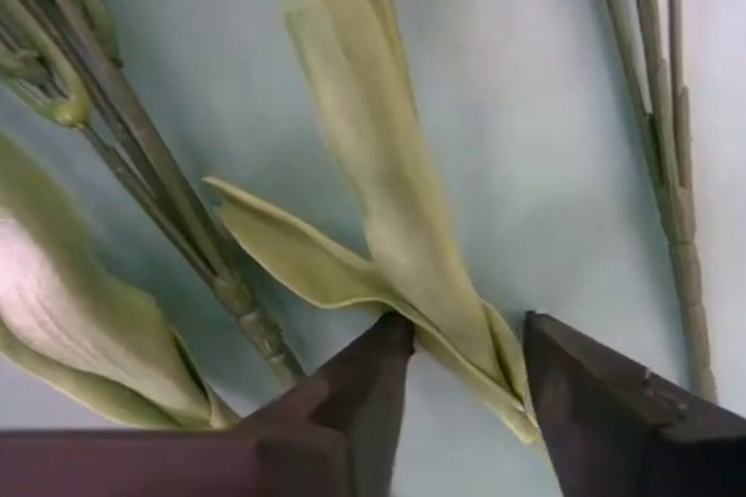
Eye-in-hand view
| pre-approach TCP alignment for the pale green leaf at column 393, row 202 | 0.016 m to the left, then 0.035 m up. |
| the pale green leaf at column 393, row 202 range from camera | 0.084 m. |
